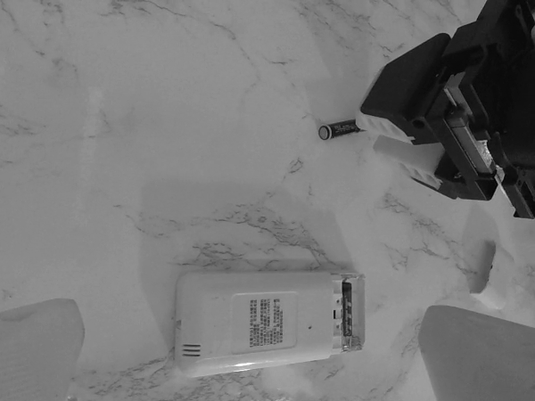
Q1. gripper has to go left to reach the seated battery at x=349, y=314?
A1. no

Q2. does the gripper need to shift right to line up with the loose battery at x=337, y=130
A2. yes

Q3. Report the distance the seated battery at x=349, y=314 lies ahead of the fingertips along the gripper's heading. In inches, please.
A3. 3.8

